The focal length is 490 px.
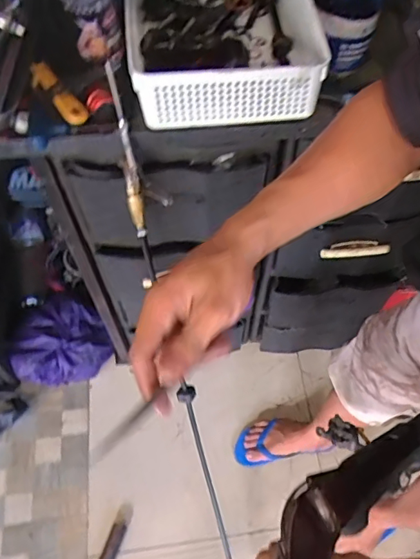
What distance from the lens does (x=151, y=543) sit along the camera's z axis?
1194 millimetres

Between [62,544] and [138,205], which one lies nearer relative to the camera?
[138,205]

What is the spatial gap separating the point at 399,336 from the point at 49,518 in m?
0.996

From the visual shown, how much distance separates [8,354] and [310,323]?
767 millimetres

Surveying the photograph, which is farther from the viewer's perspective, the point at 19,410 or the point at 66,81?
the point at 19,410

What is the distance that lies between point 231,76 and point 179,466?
1.017 meters

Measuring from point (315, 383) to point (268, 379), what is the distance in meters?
0.137

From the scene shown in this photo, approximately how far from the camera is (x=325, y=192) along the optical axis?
0.429m

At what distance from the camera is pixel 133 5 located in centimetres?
75.5

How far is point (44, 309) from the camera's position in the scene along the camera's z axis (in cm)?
137.7

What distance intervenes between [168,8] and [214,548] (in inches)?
45.86

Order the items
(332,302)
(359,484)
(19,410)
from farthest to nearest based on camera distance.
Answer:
(19,410)
(332,302)
(359,484)

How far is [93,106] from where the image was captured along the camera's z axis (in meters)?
0.666

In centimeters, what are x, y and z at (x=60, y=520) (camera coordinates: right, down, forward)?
(-36.4, 59.2, 121.8)

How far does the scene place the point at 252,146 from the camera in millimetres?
703

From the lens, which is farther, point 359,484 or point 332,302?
point 332,302

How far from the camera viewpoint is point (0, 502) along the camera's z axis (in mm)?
1236

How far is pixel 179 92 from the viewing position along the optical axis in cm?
60.0

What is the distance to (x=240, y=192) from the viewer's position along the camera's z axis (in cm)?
77.5

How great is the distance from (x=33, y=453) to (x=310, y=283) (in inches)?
33.63

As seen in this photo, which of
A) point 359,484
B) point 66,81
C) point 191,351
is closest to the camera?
point 191,351

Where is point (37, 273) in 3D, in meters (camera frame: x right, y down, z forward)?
(-0.472, -0.017, 1.385)

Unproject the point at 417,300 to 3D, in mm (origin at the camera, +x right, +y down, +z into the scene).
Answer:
(282, 28, 646)
